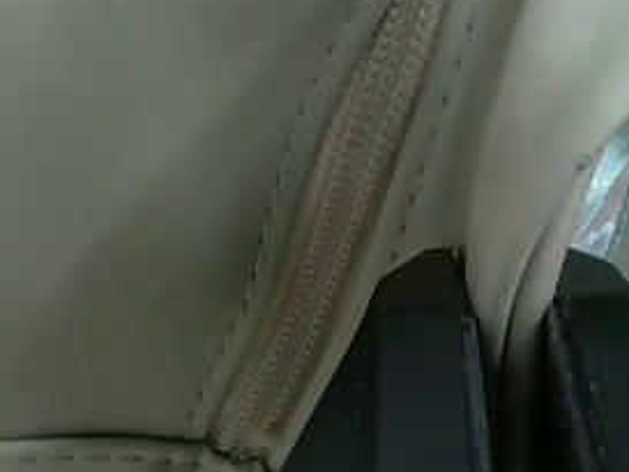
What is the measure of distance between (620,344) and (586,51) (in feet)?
0.09

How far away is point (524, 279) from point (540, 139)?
0.040 feet

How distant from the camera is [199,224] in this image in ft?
0.34

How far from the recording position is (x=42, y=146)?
9.6cm

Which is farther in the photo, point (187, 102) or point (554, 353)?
point (187, 102)

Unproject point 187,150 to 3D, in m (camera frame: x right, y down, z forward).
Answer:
(-0.013, -0.009, 0.099)

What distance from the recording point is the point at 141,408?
4.40 inches

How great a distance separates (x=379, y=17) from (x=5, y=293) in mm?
50

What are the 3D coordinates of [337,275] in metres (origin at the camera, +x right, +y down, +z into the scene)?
(0.003, 0.004, 0.103)

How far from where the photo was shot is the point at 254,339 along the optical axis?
10.8cm

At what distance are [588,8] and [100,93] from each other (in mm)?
49

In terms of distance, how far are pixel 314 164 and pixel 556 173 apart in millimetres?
33

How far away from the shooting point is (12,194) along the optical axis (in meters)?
0.10

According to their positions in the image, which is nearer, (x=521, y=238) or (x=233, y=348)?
(x=521, y=238)

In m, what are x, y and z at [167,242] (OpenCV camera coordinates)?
(-0.016, 0.001, 0.103)

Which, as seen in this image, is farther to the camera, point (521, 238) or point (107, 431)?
point (107, 431)

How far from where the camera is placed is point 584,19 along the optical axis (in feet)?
0.26

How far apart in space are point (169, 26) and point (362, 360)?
43mm

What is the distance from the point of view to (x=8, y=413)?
10.8cm

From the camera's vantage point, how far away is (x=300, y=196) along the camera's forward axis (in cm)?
10.2

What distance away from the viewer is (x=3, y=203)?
3.81 inches
